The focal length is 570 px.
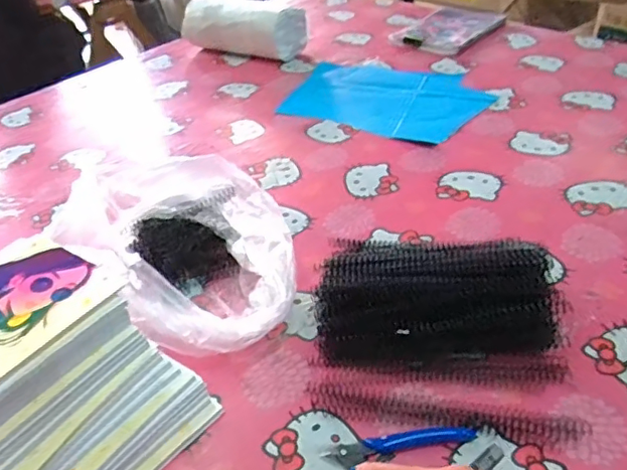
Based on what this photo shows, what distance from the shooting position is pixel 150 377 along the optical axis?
48.9 cm

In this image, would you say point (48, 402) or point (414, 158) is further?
point (414, 158)

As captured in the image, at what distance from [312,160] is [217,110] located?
26.5 centimetres

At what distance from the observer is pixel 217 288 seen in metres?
0.642

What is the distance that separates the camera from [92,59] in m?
2.004

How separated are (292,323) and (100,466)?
0.231 m

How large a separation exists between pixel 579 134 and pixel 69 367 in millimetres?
724

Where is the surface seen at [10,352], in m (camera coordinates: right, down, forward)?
(-0.230, 0.090, 0.423)

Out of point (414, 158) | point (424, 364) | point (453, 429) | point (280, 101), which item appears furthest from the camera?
point (280, 101)

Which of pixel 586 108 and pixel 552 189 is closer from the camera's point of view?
pixel 552 189

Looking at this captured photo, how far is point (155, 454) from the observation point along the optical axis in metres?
0.472

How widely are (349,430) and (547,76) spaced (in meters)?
0.772

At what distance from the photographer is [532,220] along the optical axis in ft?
2.272

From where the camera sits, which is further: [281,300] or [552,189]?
[552,189]

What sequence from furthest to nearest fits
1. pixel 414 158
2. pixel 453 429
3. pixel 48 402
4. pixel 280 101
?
pixel 280 101 → pixel 414 158 → pixel 453 429 → pixel 48 402

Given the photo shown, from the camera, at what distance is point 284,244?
585 millimetres

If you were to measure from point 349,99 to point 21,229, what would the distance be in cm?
56.0

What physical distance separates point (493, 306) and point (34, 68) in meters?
1.550

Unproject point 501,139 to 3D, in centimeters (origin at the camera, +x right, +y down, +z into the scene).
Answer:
(27.9, -14.1, 86.5)

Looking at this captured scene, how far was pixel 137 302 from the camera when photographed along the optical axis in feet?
1.789

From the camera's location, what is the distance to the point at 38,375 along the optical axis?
1.399 feet

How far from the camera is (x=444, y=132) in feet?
2.844

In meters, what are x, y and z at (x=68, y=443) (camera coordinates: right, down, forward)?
(-0.194, 0.165, 0.438)
